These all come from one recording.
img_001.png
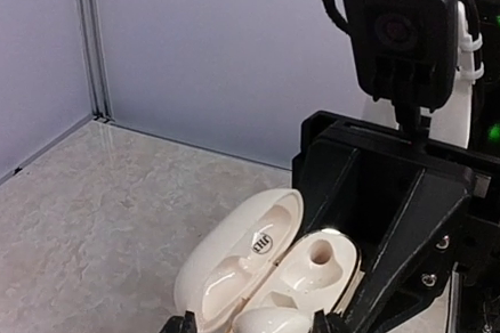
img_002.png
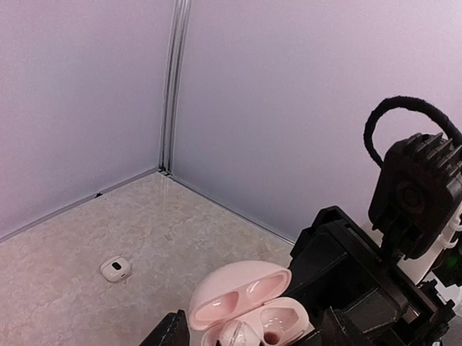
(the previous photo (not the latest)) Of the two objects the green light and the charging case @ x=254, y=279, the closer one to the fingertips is the charging case.
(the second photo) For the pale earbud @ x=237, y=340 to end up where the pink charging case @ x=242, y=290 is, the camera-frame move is 0.2 cm right, 1.5 cm up and 1.3 cm forward.
